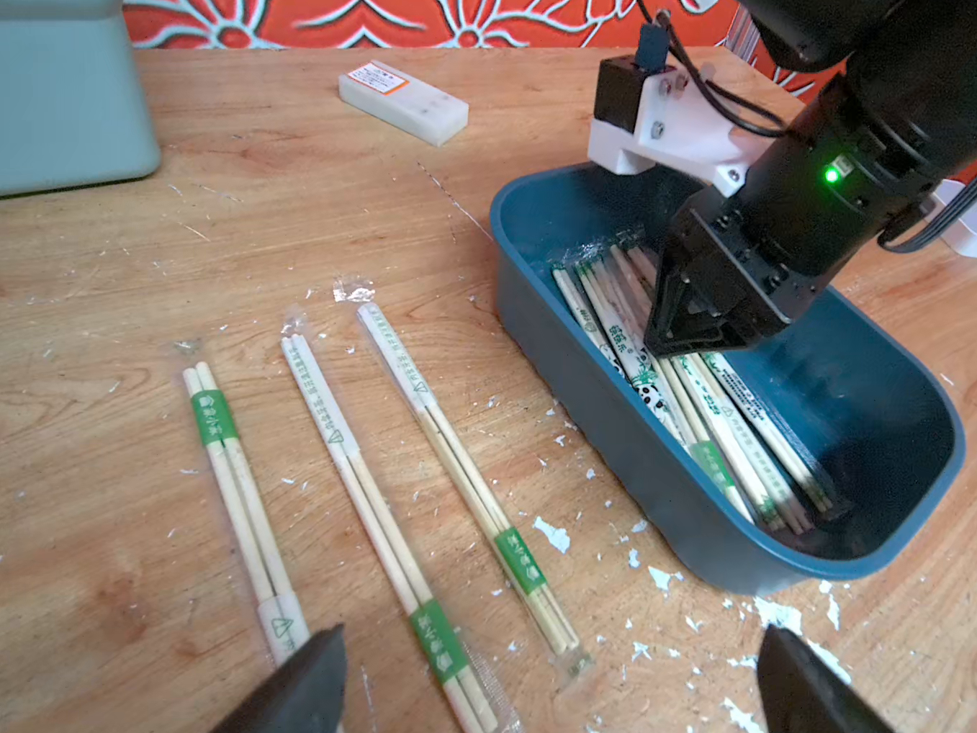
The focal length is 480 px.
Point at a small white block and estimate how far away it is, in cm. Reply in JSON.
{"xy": [379, 89], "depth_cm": 39.7}
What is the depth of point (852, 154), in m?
0.182
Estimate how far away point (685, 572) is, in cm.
22.9
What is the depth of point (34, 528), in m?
0.182
